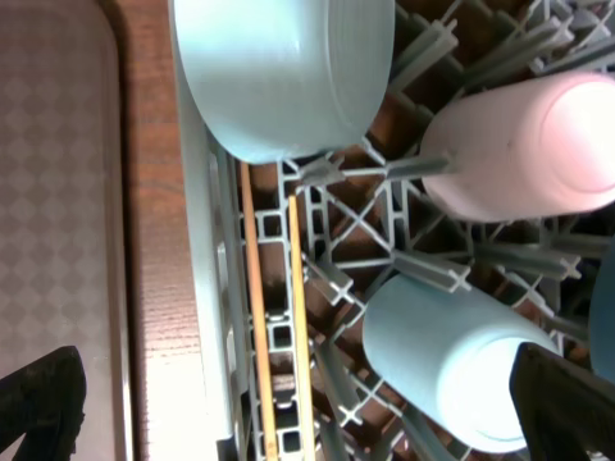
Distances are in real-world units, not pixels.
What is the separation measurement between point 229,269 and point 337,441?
12.4 centimetres

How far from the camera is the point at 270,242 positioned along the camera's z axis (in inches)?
9.82

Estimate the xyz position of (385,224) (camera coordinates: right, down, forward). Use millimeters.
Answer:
(47, -4, 255)

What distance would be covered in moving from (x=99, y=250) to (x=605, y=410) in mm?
250

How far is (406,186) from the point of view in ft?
0.828

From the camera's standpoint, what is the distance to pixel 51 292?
24.5 cm

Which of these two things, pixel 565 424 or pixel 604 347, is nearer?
pixel 565 424

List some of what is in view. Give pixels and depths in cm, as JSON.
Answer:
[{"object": "bowl", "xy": [278, 65], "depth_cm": 14.5}]

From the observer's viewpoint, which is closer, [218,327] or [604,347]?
[218,327]

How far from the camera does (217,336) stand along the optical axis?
16.3 cm

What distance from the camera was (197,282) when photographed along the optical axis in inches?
6.33

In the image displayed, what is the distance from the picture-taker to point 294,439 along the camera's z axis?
10.09 inches

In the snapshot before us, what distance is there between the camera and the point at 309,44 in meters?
0.141

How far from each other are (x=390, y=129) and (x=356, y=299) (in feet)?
0.356

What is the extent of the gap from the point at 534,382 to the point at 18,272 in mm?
269

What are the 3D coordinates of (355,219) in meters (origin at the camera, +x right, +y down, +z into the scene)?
(0.028, -0.007, 0.248)

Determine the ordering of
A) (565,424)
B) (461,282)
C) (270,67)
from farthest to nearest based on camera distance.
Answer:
(461,282) → (270,67) → (565,424)

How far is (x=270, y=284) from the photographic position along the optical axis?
0.261 metres
